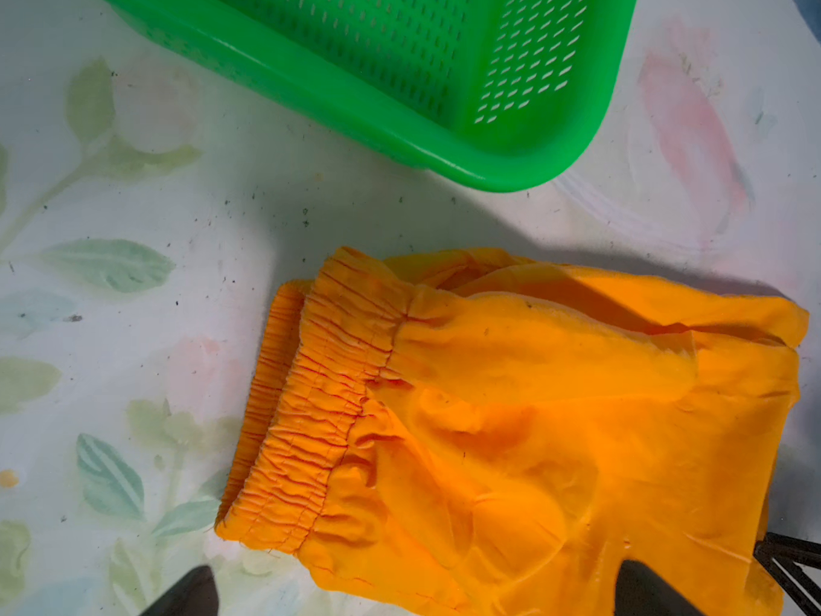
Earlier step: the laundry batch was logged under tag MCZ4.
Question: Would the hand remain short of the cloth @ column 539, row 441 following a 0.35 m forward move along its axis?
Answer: no

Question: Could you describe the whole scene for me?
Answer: A folded orange garment with a gathered elastic waistband lies on a pale surface printed with faded flowers and leaves. A green plastic basket with slotted holes sits beside it at the top of the view. Dark gripper tips poke in at the bottom edge, and small dark specks are scattered over the surface.

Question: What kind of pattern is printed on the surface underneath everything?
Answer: It has a faded pattern of flowers and leaves in soft greens and pinks.

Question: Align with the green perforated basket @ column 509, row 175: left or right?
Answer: right

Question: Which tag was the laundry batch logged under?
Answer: Tag MCZ4

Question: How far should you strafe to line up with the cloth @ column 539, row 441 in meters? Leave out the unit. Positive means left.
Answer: -0.085

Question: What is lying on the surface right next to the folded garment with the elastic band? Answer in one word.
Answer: Basket

